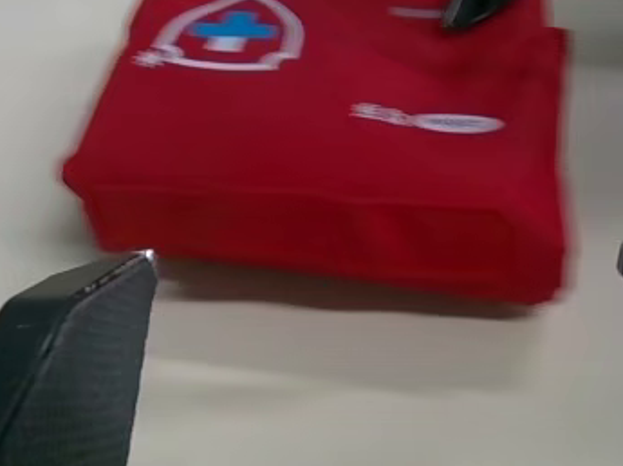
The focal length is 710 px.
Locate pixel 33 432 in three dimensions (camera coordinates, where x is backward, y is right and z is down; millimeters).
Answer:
(-63, -24, 18)

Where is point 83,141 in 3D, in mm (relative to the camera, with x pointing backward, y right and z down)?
(-248, -80, -32)

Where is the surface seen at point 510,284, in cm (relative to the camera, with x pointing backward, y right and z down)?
(-22.3, 6.3, 1.6)

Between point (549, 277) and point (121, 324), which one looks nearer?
point (121, 324)

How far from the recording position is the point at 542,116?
241 mm

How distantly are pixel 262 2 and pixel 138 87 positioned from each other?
6.8 centimetres

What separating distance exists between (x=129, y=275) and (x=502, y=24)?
228mm

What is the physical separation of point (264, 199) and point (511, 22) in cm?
13.0

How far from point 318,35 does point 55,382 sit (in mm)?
230

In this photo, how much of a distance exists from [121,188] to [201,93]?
0.154 ft

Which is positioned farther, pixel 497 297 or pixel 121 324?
pixel 497 297

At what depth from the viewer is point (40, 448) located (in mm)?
64

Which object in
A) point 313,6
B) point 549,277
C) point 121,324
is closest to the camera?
point 121,324

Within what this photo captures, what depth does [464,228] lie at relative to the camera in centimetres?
21.5

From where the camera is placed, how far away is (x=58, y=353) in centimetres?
6.8

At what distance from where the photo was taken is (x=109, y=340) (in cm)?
8.2

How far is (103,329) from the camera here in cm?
8.0

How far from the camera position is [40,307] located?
0.245ft

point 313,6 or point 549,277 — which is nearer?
point 549,277

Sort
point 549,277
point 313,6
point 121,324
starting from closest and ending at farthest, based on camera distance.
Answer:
point 121,324 → point 549,277 → point 313,6

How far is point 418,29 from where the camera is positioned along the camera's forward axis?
28.1 centimetres

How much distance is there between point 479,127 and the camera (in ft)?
0.775
